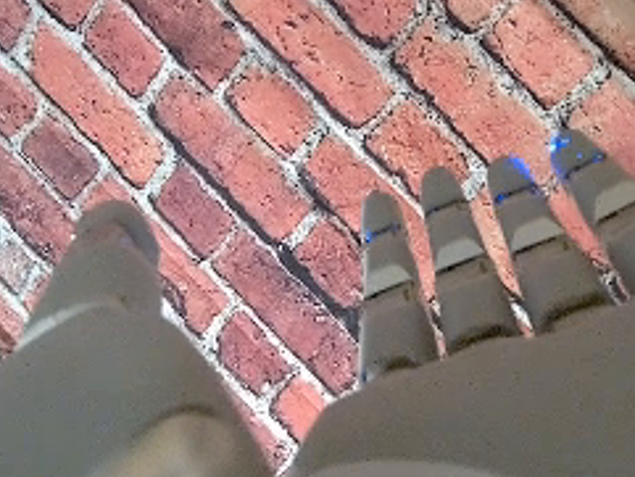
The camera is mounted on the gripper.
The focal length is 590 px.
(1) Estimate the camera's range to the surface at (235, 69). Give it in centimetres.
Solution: Roughly 58.2 centimetres
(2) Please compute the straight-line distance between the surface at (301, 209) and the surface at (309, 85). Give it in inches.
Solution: Roughly 4.5 inches
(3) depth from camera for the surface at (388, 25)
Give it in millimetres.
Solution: Roughly 533 millimetres
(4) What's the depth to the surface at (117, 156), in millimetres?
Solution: Roughly 639 millimetres
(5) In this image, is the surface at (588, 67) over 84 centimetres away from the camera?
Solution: No
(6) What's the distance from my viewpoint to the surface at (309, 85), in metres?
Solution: Roughly 0.565 metres
